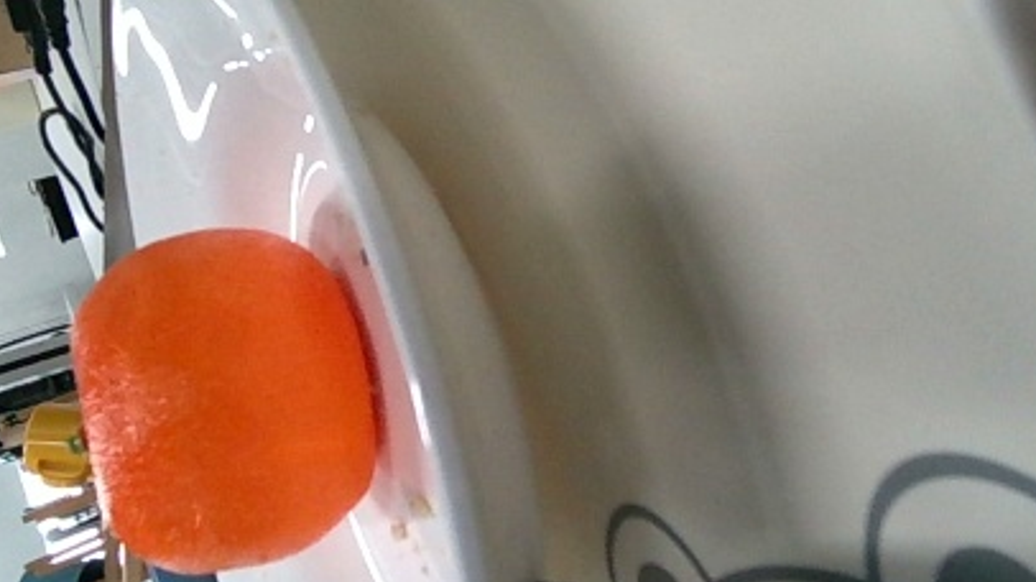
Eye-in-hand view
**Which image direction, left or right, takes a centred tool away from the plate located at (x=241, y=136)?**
right

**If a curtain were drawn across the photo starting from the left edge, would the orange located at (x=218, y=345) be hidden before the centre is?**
yes

